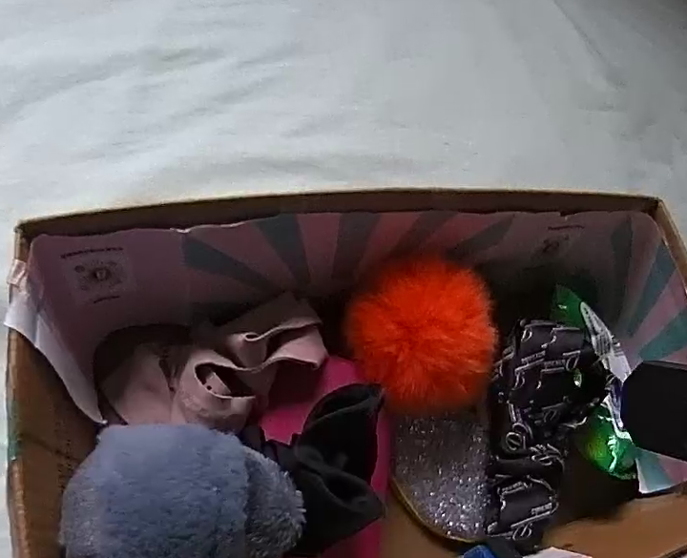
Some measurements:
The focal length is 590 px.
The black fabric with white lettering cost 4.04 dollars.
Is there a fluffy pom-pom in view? Yes, there is a fluffy pom-pom in the box.
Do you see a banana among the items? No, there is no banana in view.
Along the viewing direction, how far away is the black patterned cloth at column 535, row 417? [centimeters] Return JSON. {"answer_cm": 24.9}
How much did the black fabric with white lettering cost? 4.04 dollars
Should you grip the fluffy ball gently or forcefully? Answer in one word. Gently
